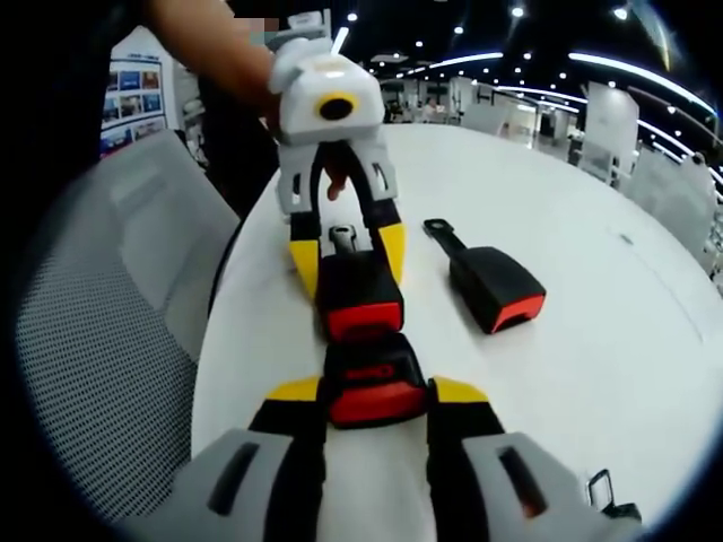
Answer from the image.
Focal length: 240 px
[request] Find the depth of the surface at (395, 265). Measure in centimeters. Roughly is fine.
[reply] I'd estimate 18 cm.
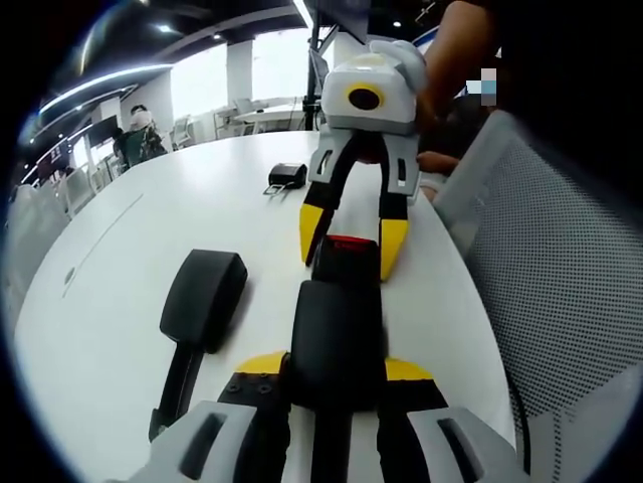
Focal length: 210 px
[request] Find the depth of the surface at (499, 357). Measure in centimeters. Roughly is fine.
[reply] I'd estimate 12 cm.
